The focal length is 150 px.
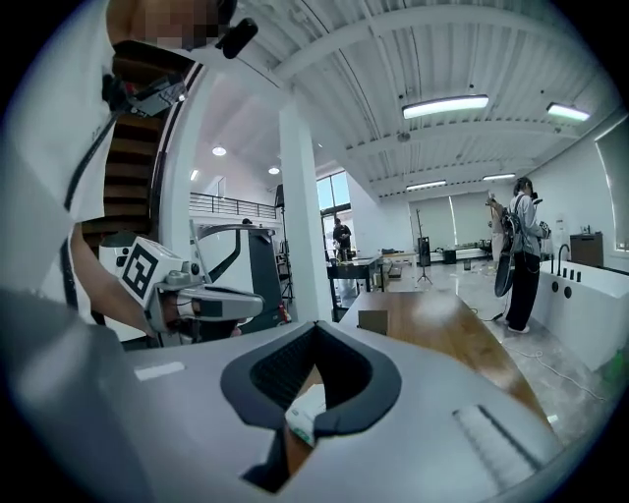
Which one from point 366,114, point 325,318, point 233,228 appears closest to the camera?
point 233,228

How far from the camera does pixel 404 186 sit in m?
3.835

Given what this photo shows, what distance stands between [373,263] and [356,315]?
111.4 centimetres

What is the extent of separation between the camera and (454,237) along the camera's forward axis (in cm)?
374.6

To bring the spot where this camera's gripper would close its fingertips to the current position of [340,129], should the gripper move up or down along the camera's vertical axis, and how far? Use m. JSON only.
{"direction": "up", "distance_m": 1.984}

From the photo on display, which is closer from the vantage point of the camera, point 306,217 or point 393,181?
point 306,217

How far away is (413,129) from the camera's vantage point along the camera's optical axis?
1831 mm

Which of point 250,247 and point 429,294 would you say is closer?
point 429,294

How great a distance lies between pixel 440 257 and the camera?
161.51 inches

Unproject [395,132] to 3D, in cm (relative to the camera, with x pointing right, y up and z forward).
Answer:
(134.9, 200.7, 197.7)

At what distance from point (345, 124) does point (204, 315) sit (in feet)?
8.966

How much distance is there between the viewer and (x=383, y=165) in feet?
10.446

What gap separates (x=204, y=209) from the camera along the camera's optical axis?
5276mm

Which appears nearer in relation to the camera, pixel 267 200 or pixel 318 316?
pixel 318 316

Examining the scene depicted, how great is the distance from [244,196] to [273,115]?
4769 millimetres

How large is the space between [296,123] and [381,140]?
1.794 metres

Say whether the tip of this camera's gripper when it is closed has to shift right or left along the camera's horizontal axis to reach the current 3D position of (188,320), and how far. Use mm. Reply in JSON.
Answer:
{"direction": "left", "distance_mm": 154}

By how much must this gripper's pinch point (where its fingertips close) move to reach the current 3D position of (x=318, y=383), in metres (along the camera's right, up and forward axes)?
(0.011, -0.294, 0.194)

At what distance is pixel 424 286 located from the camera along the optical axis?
2.712 metres

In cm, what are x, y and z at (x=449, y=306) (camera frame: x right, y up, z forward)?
(64.3, -28.0, 54.7)

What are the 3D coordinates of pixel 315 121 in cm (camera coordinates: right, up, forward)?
(-1.7, 168.9, 160.4)

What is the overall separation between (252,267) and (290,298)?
103.9 centimetres

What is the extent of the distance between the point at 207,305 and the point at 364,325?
378 millimetres

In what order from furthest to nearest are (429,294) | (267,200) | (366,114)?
1. (267,200)
2. (366,114)
3. (429,294)

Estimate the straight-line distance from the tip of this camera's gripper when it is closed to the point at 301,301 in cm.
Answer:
121.1

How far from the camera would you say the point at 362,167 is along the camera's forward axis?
10.774ft

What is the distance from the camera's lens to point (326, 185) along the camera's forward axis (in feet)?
19.499
